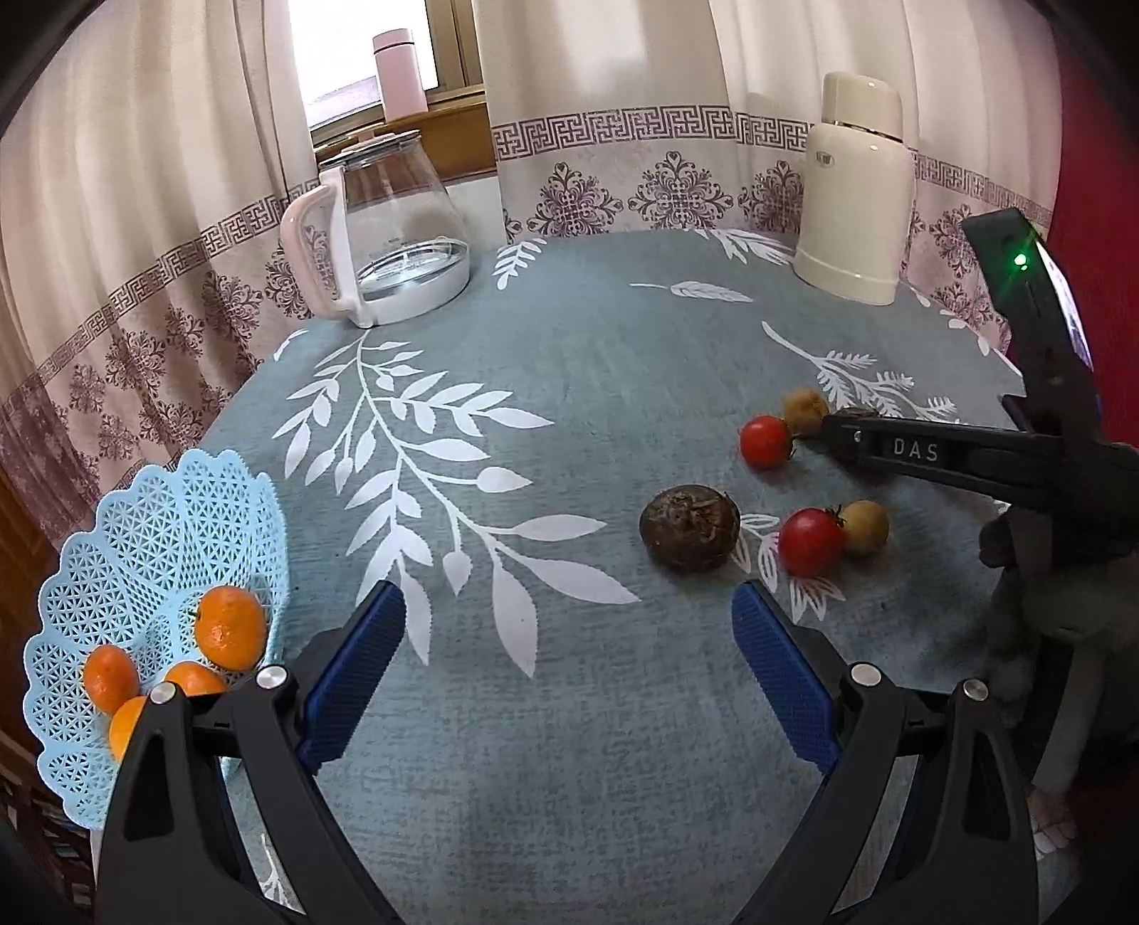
(1) Sweeping your eyes across the image from right to left, which do you reach first, the tan round fruit at x=863, y=518 or the dark brown fruit at x=690, y=528?
Solution: the tan round fruit
(2) Taking max over x of the image's centre point and the red tomato at x=812, y=538, which would be picked, the centre or the object?
Solution: the object
